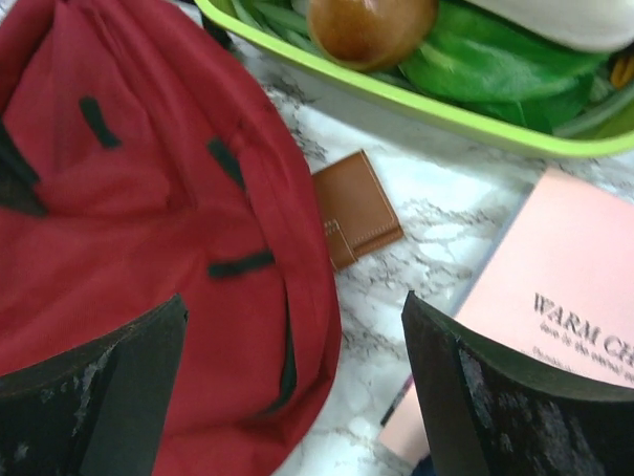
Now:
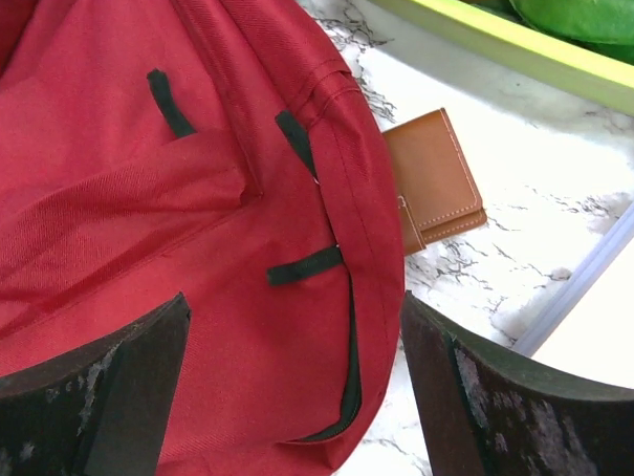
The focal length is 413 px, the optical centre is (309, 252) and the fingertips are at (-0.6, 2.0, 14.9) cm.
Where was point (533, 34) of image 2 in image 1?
[418, 94]
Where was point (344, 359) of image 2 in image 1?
[281, 343]
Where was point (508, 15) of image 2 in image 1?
[401, 79]
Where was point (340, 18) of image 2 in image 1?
[277, 83]
